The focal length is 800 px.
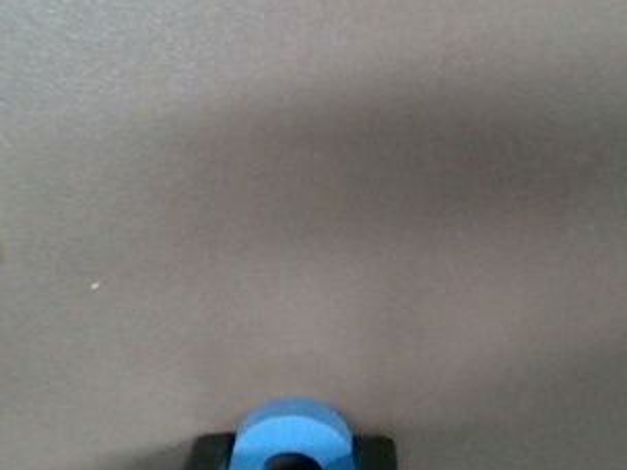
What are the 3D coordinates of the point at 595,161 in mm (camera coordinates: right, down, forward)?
(52, -14, 145)

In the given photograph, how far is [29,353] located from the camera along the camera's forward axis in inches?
6.15

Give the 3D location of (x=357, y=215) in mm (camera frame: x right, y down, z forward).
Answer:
(8, -4, 148)

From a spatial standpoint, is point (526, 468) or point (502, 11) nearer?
point (502, 11)

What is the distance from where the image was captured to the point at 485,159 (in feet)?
0.476

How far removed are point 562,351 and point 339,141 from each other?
5.9 centimetres

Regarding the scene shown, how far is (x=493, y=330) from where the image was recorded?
153mm

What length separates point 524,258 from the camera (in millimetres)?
149

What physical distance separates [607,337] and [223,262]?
7.5 centimetres

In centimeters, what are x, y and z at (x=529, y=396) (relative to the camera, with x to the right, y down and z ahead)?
(4.2, 3.2, 15.6)

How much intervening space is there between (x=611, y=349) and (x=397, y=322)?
0.138 ft

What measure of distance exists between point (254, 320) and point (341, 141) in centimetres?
3.8

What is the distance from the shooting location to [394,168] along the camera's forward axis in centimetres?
14.6

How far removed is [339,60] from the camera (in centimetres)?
14.2

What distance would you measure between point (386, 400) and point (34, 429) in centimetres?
6.9

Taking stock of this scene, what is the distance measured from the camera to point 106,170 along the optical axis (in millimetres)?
147

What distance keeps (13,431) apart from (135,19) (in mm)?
83

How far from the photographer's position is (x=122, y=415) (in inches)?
6.25

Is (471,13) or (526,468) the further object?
(526,468)

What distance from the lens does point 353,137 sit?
0.145 m
